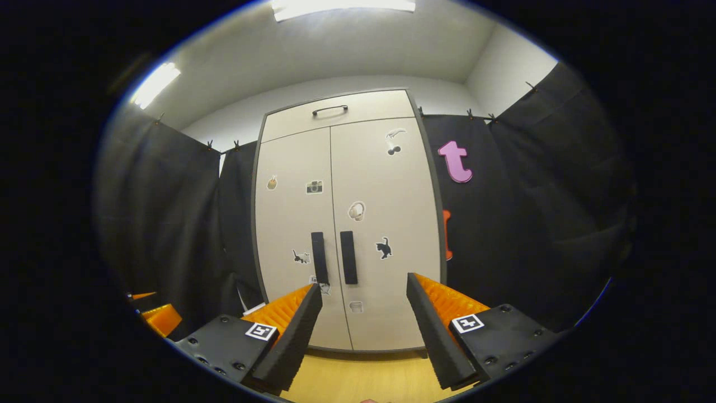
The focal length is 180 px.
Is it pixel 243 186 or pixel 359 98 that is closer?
pixel 359 98

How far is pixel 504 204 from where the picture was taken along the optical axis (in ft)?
2.61

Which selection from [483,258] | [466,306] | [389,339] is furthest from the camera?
[483,258]

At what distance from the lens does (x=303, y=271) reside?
440 millimetres

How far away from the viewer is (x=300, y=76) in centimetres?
159.0

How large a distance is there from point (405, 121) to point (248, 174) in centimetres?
108.9

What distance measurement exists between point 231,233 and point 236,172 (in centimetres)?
50.2

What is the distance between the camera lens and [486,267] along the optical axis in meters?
0.77

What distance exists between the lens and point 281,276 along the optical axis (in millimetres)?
445

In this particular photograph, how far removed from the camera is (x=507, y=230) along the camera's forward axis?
0.77m

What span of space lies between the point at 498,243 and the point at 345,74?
2.55 meters

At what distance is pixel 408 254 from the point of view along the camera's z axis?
412mm

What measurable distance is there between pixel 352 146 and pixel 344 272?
0.38 meters

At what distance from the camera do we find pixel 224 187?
104.2 cm

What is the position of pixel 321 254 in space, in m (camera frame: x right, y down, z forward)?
(-0.091, 0.133, 0.413)

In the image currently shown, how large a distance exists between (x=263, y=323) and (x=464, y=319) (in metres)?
0.11

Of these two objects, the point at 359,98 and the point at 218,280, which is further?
the point at 218,280

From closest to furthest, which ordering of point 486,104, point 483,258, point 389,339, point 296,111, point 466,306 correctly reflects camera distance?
point 466,306 < point 389,339 < point 296,111 < point 483,258 < point 486,104

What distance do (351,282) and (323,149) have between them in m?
0.41

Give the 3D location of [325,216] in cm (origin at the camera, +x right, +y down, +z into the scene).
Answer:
(-8.7, 3.2, 45.4)

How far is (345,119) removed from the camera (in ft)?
1.63

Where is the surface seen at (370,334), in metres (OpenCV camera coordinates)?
(0.032, 0.421, 0.392)
